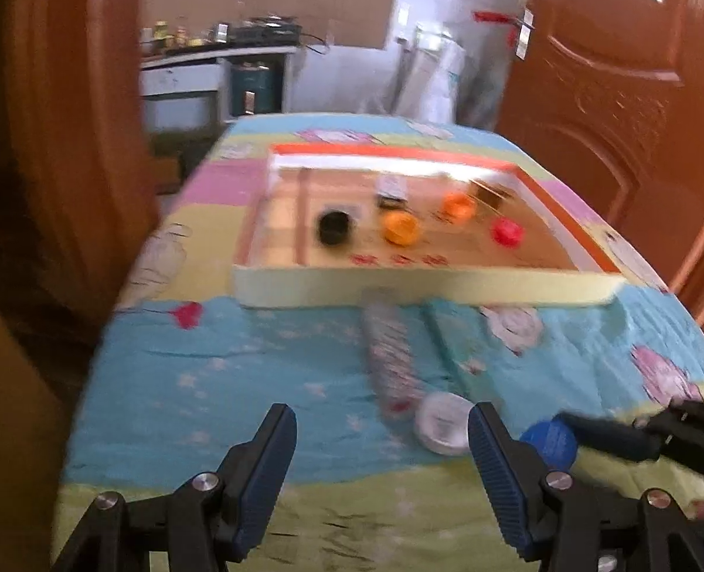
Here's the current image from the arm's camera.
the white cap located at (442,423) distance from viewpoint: 158mm
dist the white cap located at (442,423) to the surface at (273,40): 1688mm
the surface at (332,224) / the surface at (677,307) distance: 371mm
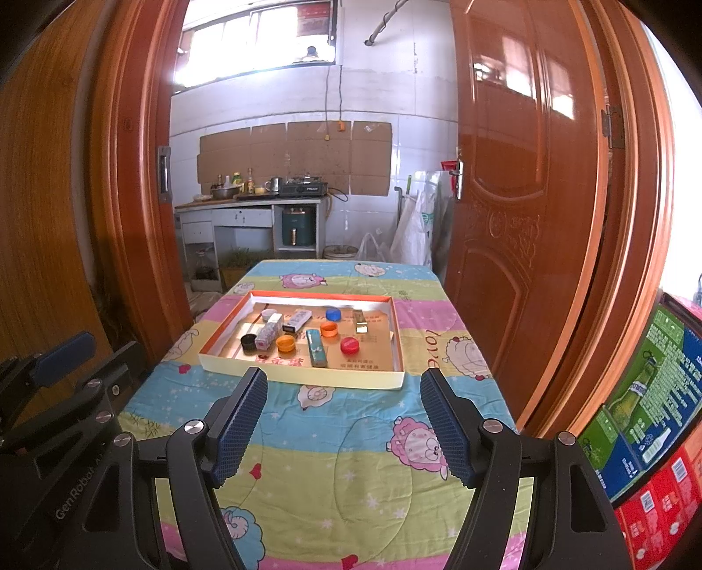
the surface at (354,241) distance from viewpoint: 2290mm
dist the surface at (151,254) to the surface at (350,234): 2006mm
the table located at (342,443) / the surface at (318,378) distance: 100mm
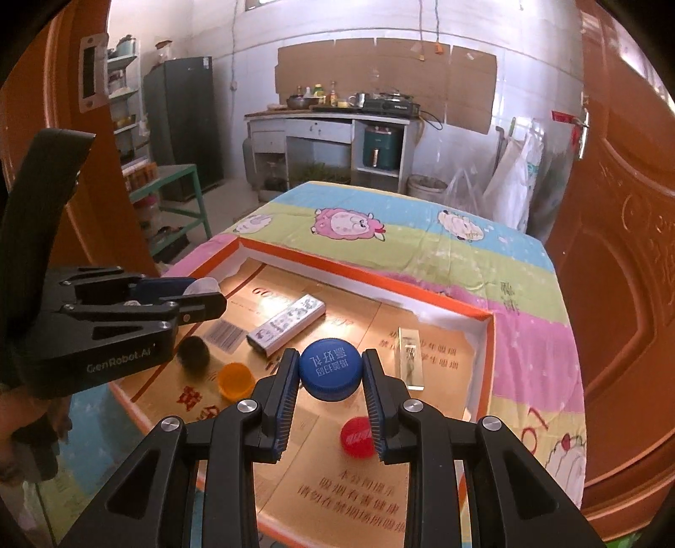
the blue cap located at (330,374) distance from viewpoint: 110mm
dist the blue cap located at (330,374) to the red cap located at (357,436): 71mm
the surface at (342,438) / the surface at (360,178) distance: 1712mm
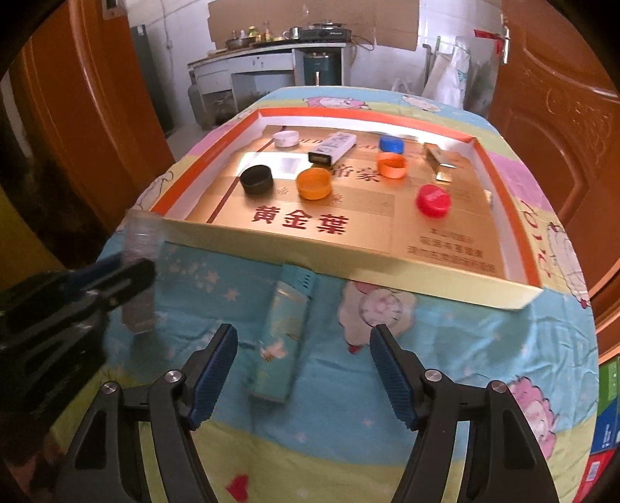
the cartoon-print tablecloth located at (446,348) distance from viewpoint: 118mm
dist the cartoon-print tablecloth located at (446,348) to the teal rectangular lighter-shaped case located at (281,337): 97mm
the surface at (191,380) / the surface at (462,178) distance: 275mm
